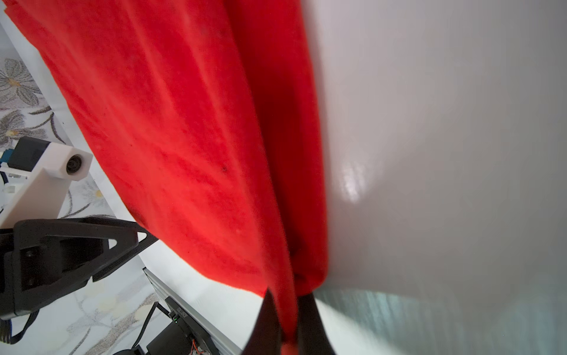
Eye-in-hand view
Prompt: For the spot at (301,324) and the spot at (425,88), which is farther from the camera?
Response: The spot at (301,324) is more distant.

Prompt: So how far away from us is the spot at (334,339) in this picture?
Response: 99 mm from the camera.

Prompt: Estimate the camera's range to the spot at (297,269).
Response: It's 79 mm away.

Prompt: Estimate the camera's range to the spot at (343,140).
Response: It's about 50 mm away.

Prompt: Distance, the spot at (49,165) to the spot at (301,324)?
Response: Estimated: 274 mm.

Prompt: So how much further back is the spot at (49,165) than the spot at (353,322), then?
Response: It's 109 mm deeper.

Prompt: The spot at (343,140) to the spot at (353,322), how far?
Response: About 77 mm.

